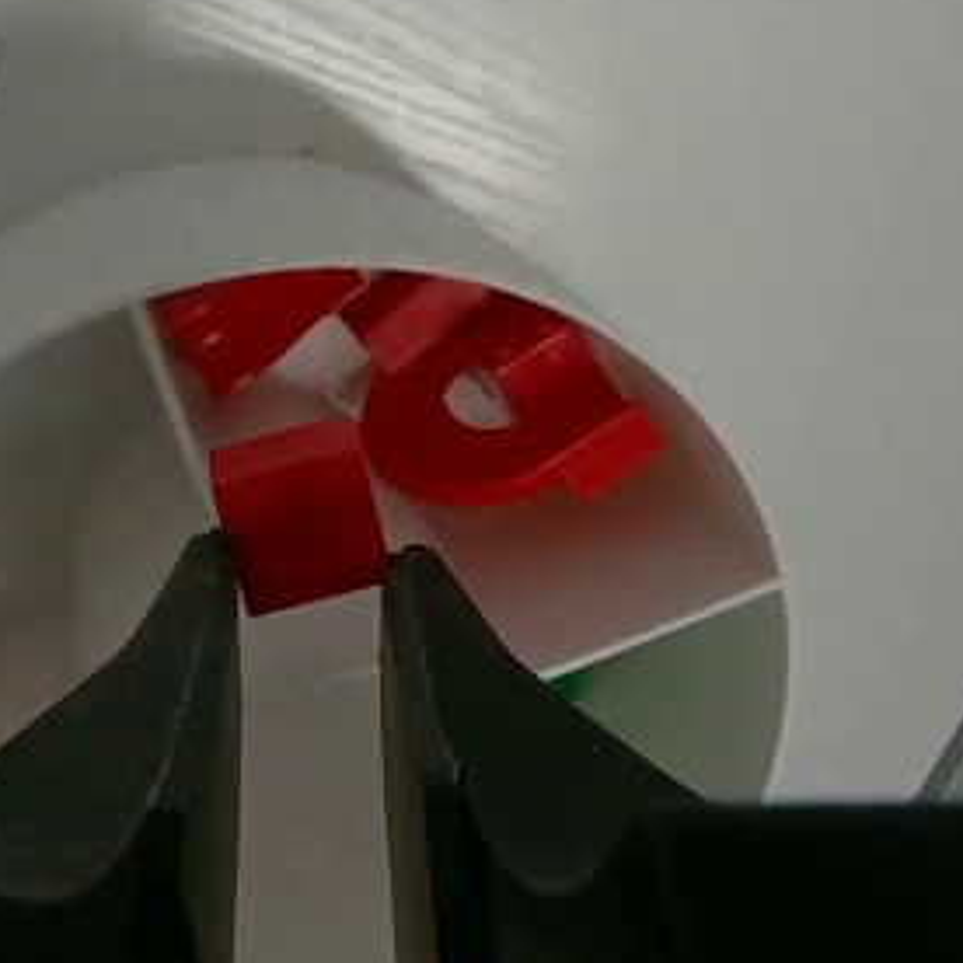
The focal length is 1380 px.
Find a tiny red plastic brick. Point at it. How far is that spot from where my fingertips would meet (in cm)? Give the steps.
Where the fingertips would meet: pixel (313, 555), depth ≈ 14.9 cm
Tiny red plastic brick: pixel (294, 493), depth ≈ 13.8 cm
Ahead = object depth - fingertip depth = 13.8 - 14.9 = -1.1 cm
Right of the fingertips ≈ -0.2 cm
Down from the fingertips ≈ -0.8 cm
Straight-line distance = √(ahead² + right² + down²) = √((-1.1)² + (-0.2)² + (-0.8)²) = 1.4 cm
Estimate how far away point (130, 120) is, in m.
0.252
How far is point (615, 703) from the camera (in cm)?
23.8
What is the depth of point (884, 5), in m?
0.273
